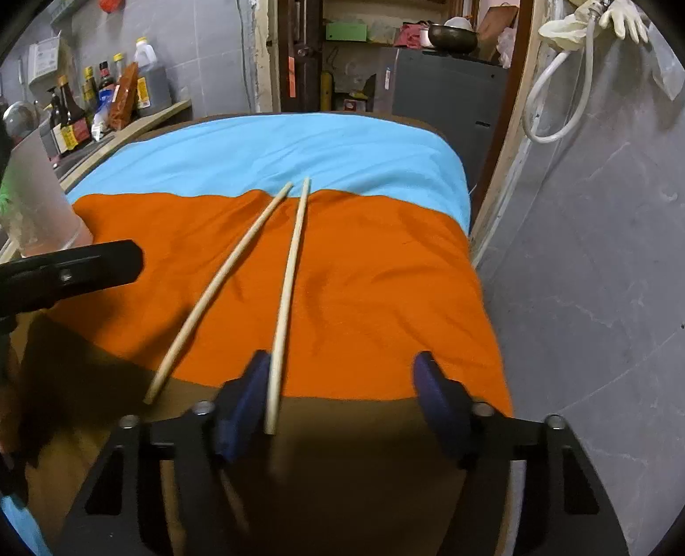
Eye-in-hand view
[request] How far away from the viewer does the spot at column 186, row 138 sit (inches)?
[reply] 10.1 inches.
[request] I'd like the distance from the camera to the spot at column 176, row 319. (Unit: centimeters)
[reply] Around 12.7 centimeters.
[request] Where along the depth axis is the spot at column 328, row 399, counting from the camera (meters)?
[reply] Its depth is about 0.108 meters.
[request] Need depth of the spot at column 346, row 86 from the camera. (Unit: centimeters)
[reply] About 147.6 centimeters.
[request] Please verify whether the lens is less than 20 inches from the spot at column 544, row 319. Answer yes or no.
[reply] No
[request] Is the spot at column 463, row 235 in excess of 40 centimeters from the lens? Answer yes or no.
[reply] No
